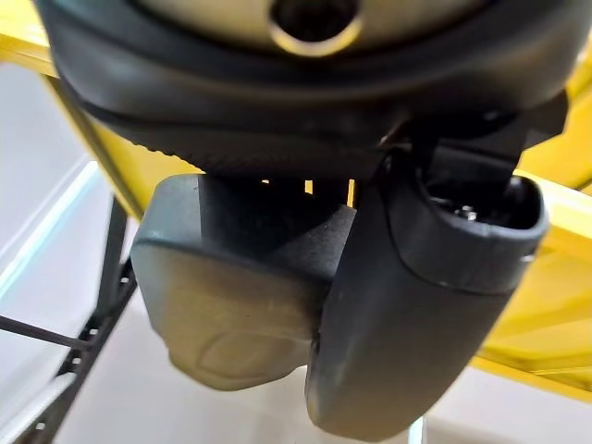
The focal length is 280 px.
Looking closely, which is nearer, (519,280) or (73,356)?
(519,280)

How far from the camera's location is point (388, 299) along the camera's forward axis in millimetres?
66

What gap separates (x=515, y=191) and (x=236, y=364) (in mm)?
114

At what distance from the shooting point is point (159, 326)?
0.351 feet

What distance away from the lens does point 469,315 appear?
64 mm

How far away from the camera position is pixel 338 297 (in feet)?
0.262

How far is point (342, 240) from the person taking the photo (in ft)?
0.310

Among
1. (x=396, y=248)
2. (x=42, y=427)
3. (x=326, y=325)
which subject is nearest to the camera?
(x=396, y=248)

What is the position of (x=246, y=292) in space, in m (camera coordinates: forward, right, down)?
(0.093, -0.021, 0.020)

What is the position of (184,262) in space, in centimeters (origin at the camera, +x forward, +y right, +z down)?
(8.7, -3.9, 0.9)

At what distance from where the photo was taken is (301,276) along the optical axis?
0.088 m

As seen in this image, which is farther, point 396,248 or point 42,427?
point 42,427

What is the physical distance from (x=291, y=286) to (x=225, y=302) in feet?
0.083

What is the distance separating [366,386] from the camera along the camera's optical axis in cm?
8.4

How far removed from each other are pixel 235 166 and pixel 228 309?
0.050 metres

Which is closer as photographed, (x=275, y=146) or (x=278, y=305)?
(x=275, y=146)

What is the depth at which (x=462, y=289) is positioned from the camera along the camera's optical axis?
6.1cm

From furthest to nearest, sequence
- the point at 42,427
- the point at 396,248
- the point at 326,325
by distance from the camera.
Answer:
the point at 42,427 > the point at 326,325 > the point at 396,248

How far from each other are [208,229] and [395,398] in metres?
0.077

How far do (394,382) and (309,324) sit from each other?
3.1 cm

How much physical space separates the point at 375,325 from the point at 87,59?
8.3 cm

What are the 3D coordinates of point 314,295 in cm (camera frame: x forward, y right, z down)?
(8.9, 0.1, 2.0)

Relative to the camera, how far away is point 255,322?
0.100 meters
